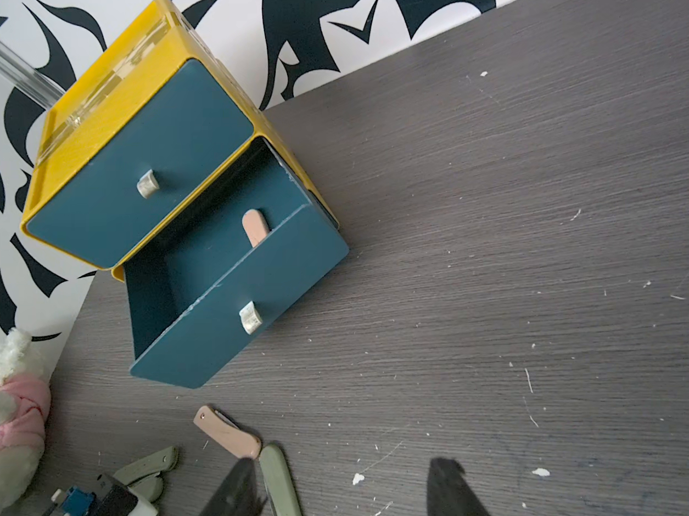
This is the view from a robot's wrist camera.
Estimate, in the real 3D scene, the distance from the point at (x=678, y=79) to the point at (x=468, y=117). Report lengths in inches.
~7.1 in

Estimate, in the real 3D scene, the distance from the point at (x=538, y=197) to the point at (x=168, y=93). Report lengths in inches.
~12.3 in

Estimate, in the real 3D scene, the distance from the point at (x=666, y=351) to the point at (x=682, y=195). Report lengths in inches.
~4.5 in

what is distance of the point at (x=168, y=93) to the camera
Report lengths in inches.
~10.5 in

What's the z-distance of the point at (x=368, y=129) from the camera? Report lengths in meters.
~0.499 m

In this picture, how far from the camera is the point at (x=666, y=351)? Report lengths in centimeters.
~23.5 cm

